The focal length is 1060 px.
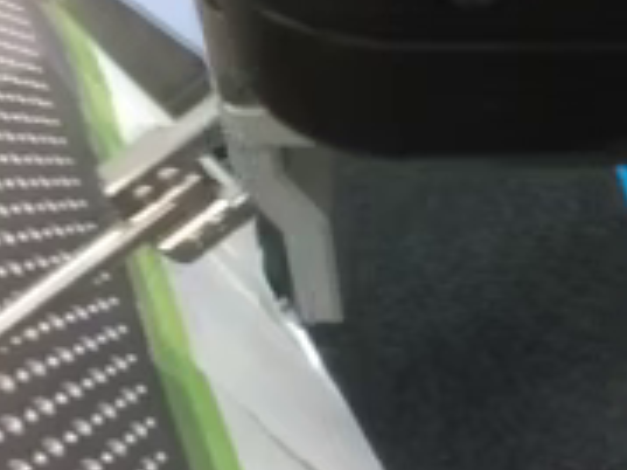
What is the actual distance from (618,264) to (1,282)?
566 millimetres

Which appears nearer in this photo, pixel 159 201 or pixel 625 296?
pixel 159 201

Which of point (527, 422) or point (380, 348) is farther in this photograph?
point (380, 348)

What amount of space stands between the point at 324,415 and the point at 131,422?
1.144 ft

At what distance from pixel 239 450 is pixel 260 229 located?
49.9 cm

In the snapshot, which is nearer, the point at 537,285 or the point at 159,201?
the point at 159,201

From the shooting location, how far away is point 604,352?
835mm

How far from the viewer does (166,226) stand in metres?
0.265

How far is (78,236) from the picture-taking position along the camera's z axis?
555mm

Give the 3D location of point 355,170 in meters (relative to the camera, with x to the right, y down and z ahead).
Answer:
(0.041, -0.063, 1.040)

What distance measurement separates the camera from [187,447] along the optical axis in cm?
49.6

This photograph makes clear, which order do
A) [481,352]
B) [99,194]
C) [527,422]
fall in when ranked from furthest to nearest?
[481,352] > [527,422] > [99,194]

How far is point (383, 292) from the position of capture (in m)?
0.963

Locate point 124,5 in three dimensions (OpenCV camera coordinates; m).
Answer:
(-0.157, -0.193, 0.929)

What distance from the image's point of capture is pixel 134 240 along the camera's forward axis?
0.265m

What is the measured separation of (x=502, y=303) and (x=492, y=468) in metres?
0.149

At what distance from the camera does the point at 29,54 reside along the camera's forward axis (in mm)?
696

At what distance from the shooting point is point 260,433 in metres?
0.604

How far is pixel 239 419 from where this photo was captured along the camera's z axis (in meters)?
0.584

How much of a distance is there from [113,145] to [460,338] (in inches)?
13.61

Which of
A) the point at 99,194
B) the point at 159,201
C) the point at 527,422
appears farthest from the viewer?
the point at 527,422

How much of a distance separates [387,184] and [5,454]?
68.4cm

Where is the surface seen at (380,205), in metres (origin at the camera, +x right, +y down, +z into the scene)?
(0.063, -0.028, 1.009)
